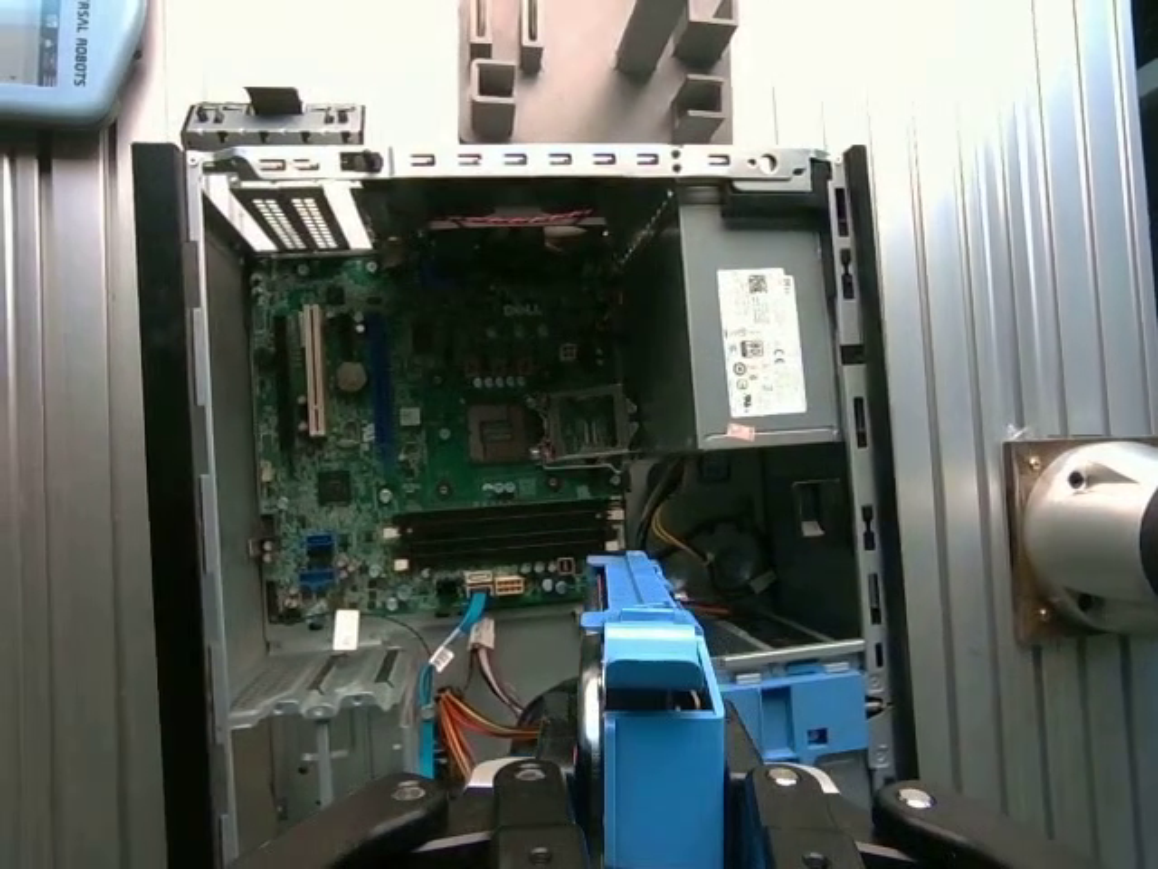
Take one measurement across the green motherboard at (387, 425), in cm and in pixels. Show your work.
True span: about 24.7 cm
Edges: (255, 432), (630, 415)
Span in pixels = sqrt((630 - 255)^2 + (432 - 415)^2) = 375 px
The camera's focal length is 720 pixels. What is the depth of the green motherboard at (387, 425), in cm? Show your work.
Depth = focal length * true span / span in pixels = 720 * 24.7 / 375 = 47.4 cm
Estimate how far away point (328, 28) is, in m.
0.507
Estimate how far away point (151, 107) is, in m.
0.483
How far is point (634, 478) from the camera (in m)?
0.515
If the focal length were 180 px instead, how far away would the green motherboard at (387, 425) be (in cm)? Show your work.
Depth = focal length * true span / span in pixels = 180 * 24.7 / 375 = 11.9 cm
